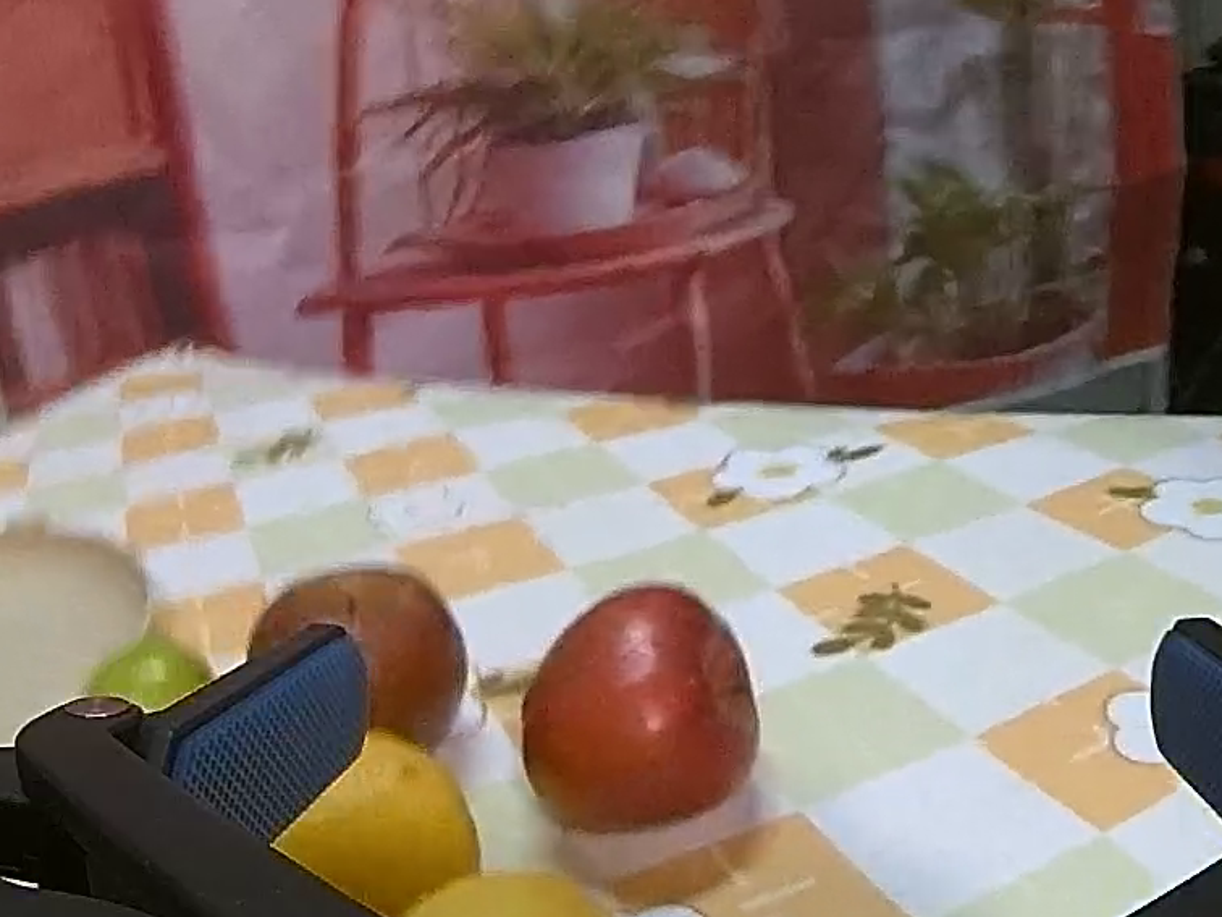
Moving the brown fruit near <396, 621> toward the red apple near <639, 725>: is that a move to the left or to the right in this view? Right
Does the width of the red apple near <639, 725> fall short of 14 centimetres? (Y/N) Y
